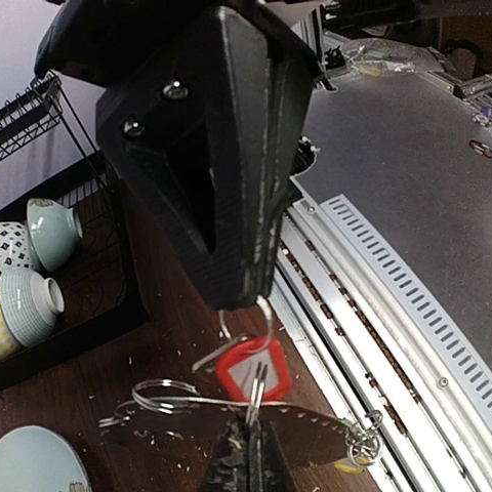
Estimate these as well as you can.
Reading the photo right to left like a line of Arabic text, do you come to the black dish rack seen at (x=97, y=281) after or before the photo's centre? After.
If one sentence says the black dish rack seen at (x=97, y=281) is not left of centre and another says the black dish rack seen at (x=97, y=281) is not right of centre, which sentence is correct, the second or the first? The second.
